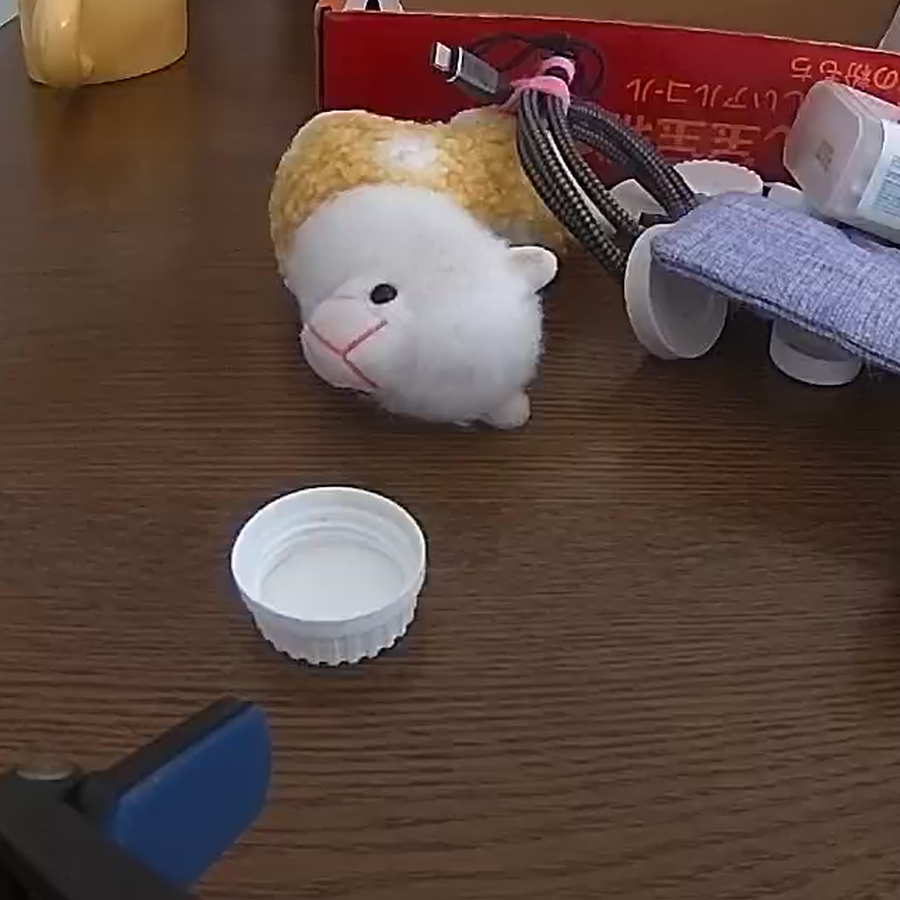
If the aim is to nudge the white cap at pixel column 329, row 577 so it ends up nearer the purple cloth pouch at pixel column 834, row 277, should the gripper contact the white cap at pixel column 329, row 577 on its right or left side from the camera's perspective? Format: JSON -> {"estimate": "left"}
Should a planner that only sees the right half of the picture be able to grasp the purple cloth pouch at pixel column 834, row 277? Format: JSON -> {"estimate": "yes"}
